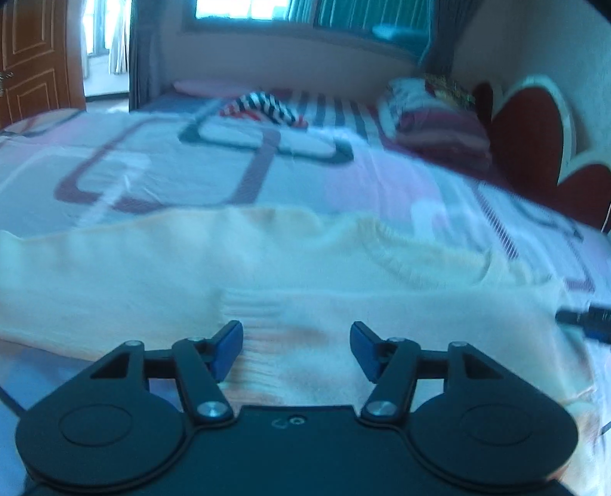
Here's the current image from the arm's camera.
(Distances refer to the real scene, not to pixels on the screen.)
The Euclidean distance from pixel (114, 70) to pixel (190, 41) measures 220.5cm.
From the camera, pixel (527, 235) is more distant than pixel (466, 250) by 7.5cm.
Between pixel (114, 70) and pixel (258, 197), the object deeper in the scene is pixel (114, 70).
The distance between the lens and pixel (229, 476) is 3.9cm.
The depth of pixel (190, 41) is 142.2cm.
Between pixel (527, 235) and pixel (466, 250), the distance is 19.4cm.
